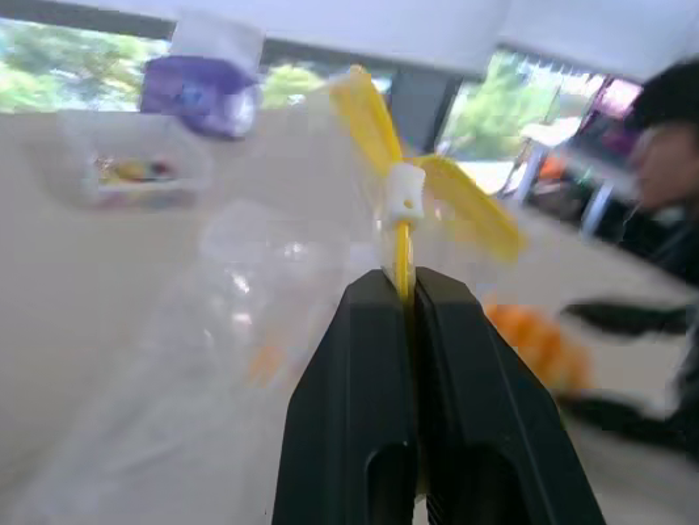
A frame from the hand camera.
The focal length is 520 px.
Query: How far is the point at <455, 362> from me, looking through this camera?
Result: 2.6 inches.
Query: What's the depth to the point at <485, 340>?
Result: 2.7 inches.
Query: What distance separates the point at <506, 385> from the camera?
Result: 2.5 inches.
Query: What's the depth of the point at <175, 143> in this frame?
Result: 17.9 inches.
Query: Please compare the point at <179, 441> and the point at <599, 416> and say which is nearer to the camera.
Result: The point at <179, 441>.
